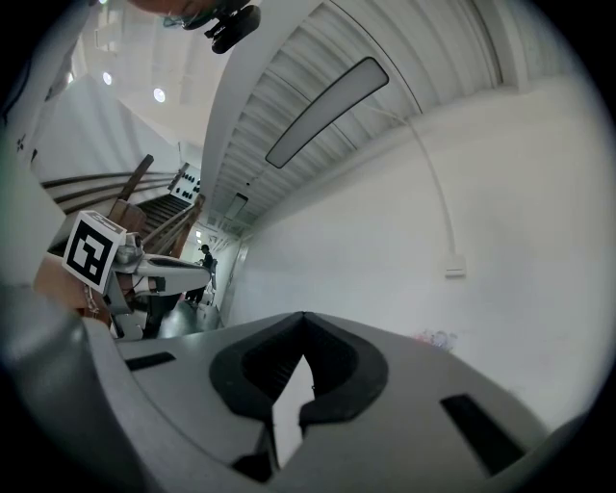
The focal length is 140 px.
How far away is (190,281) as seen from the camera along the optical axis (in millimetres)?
164

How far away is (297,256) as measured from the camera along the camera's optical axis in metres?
1.472

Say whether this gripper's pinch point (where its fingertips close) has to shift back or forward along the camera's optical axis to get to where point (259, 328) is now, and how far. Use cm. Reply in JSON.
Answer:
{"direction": "back", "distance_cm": 2.6}

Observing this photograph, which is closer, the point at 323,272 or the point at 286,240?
the point at 323,272

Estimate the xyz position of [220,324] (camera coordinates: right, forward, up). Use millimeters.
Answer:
(-1900, 2690, -1813)

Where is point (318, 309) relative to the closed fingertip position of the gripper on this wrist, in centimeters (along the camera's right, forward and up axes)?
(8.9, 88.8, -43.6)

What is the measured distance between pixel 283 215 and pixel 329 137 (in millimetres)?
1282

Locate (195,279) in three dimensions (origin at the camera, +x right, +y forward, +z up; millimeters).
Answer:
(-155, 171, -53)

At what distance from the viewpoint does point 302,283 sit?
124.5 centimetres

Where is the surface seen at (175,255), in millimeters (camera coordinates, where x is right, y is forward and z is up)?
(-2389, 2111, -247)

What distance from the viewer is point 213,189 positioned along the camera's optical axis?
2.364 meters

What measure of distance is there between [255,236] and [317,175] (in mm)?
1865

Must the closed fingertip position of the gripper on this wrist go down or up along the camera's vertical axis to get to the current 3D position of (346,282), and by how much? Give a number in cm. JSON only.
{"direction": "down", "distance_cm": 21.2}

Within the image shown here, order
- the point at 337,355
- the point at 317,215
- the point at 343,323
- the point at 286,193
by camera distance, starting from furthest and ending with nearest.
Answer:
the point at 286,193
the point at 317,215
the point at 343,323
the point at 337,355

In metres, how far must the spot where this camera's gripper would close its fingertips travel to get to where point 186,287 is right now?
0.165

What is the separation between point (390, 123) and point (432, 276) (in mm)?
1394

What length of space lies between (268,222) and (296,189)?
887 millimetres

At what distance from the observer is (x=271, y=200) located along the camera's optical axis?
2.726 meters

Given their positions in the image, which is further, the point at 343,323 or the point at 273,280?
the point at 273,280

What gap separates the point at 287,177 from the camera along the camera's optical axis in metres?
2.067

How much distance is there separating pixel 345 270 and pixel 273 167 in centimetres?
173.4

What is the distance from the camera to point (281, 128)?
1333 millimetres

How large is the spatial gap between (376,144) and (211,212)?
4.121 m

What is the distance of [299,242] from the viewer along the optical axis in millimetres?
1550

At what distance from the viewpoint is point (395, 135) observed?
1011mm

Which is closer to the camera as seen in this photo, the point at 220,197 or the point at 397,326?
the point at 397,326

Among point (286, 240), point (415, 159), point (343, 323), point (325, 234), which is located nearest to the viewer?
point (343, 323)
